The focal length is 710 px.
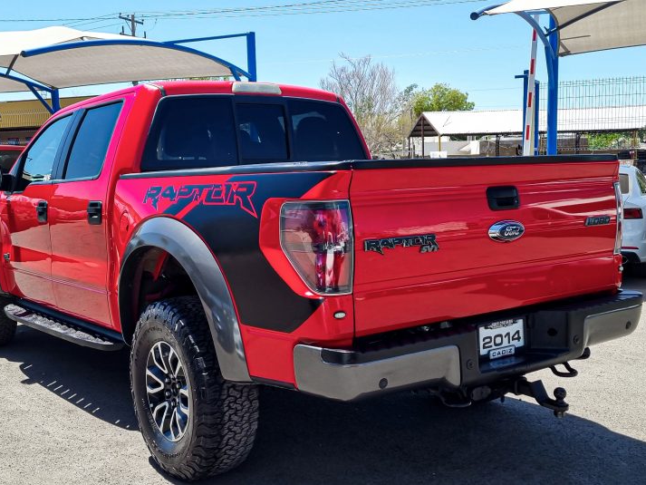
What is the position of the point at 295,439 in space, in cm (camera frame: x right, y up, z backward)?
(-15, -110, -399)

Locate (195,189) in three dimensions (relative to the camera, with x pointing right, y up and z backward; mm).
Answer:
(-593, 248, -3287)

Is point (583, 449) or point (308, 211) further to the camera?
point (583, 449)

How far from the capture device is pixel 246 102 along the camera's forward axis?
15.2ft

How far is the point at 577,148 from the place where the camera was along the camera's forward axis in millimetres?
24762

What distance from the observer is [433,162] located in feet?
9.68

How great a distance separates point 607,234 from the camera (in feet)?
12.1

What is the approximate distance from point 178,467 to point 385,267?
148cm

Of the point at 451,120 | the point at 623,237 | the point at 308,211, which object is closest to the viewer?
the point at 308,211

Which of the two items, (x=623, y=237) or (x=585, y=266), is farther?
(x=623, y=237)

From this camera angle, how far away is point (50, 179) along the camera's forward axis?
16.1ft

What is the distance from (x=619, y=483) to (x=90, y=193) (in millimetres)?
3229

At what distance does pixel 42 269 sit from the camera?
196 inches

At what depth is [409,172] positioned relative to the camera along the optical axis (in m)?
2.88

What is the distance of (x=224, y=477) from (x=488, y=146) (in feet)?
108

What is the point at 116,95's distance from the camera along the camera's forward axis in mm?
4373

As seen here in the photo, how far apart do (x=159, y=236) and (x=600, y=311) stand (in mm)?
2154

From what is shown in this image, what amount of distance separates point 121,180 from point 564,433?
285cm

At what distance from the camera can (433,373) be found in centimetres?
291

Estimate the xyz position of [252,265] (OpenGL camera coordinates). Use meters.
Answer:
(-0.29, -0.09, -2.96)

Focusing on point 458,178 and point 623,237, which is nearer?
point 458,178

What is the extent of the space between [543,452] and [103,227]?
270 cm

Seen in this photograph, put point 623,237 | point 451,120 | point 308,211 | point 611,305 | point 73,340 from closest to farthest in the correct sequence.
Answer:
point 308,211 < point 611,305 < point 73,340 < point 623,237 < point 451,120
